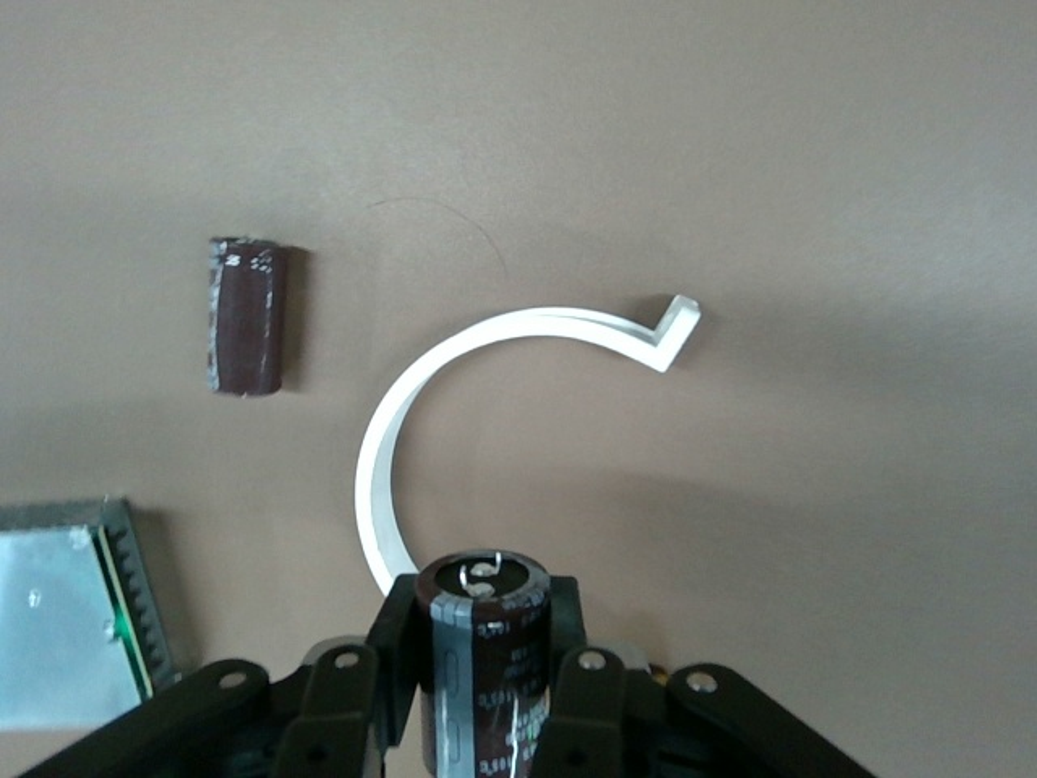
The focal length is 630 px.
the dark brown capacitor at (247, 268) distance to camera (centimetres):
24.3
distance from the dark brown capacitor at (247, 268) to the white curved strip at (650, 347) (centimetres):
15.8
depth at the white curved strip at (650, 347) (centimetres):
22.8
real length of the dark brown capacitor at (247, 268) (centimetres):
6.2
